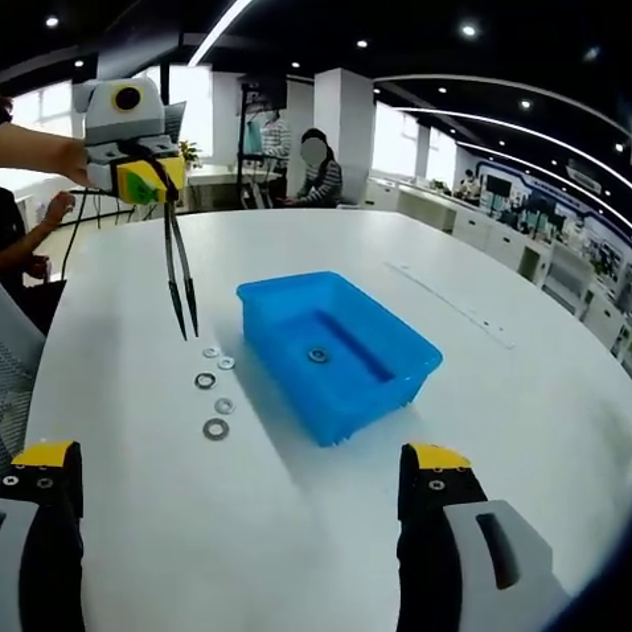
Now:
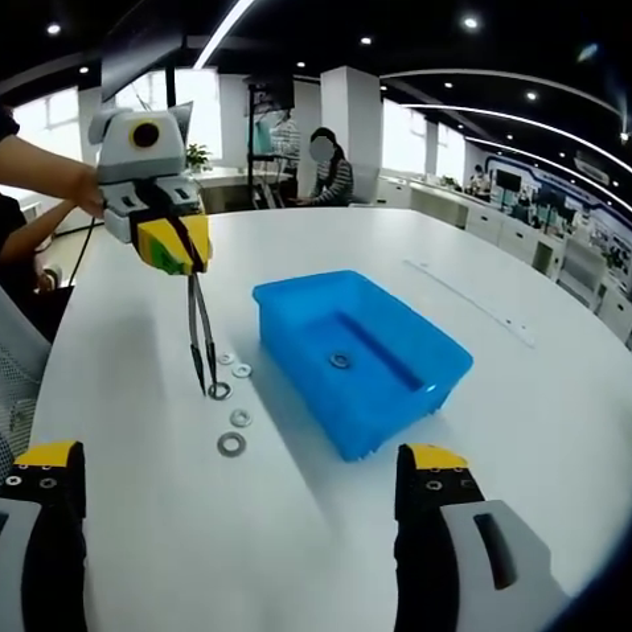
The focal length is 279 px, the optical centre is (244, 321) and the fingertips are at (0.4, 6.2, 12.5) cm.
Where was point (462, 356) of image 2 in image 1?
[432, 353]
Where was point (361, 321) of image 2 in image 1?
[339, 320]
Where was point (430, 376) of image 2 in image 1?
[401, 370]
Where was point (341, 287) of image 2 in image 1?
[321, 287]
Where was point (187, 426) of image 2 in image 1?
[174, 412]
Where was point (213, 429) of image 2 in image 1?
[199, 415]
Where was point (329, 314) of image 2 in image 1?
[309, 312]
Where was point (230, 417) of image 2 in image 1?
[215, 404]
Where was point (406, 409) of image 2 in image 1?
[378, 400]
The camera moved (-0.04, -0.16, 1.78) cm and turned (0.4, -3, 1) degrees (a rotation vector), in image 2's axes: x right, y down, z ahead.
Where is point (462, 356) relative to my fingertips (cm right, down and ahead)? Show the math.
Match in image 1: (432, 353)
Lens distortion: too large to triangulate
Estimated depth ≈ 16.3 cm
Right of the camera ≈ 16.5 cm
Down from the camera ≈ 2.6 cm
From the fingertips = (right, down, depth) − fingertips = (16.5, 2.6, 16.3) − (0.4, 6.2, 12.5) = (16.1, -3.6, 3.8) cm
If I closed now, would that point be between the fingertips? no
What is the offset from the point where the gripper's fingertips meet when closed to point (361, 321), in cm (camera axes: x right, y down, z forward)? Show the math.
Match in image 1: (339, 320)
Lens distortion: small
Without the rotation = (339, 320) rotated by (-0.4, 3, -1) degrees = (356, 320)
Shift in x = 356 − 361 = -5 px, too small to triangulate
Estimated depth ≈ 27.6 cm
Right of the camera ≈ 12.4 cm
Down from the camera ≈ 0.0 cm
From the fingertips = (right, down, depth) − fingertips = (12.4, 0.0, 27.6) − (0.4, 6.2, 12.5) = (12.0, -6.2, 15.1) cm
If I closed now, would that point be between the fingertips? no
